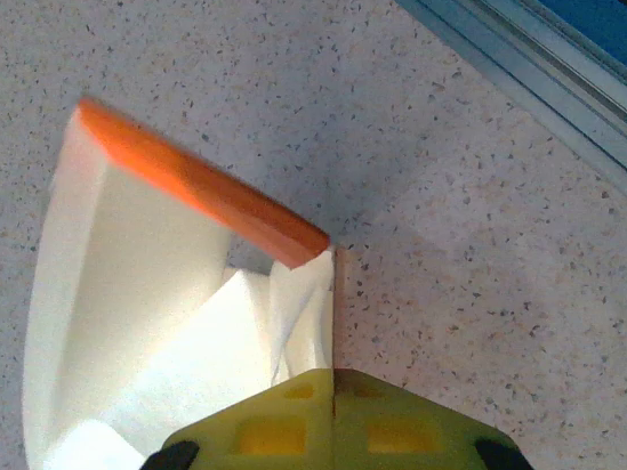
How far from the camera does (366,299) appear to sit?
0.671ft

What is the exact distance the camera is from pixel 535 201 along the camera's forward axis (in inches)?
7.11

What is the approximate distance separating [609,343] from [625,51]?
0.385 feet

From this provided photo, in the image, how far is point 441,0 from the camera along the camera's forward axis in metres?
0.199

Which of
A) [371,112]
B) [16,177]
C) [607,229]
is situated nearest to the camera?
[607,229]

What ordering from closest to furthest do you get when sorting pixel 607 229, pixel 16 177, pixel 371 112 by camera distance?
pixel 607 229
pixel 371 112
pixel 16 177

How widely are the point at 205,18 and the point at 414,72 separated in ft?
0.397

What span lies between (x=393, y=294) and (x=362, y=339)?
0.083 feet

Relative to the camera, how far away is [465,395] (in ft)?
0.615

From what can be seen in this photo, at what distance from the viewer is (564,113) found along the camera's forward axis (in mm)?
179

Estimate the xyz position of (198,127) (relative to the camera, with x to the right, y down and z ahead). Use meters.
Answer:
(-0.062, -0.058, 0.240)

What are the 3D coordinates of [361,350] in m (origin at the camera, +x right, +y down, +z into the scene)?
(0.022, 0.053, 0.204)

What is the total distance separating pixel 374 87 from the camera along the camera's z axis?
207 mm

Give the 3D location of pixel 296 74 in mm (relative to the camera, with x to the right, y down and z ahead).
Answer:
(-8, -80, 221)

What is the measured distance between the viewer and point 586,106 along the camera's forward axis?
0.579 feet

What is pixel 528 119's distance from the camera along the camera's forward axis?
0.183m

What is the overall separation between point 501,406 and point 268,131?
6.47 inches

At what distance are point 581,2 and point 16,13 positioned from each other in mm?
331

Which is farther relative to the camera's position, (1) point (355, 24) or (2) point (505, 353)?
(1) point (355, 24)

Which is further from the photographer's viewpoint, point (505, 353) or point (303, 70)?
point (303, 70)

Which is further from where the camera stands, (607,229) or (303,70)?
(303,70)

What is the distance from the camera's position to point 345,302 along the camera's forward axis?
0.208 m

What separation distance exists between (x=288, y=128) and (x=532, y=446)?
0.177m
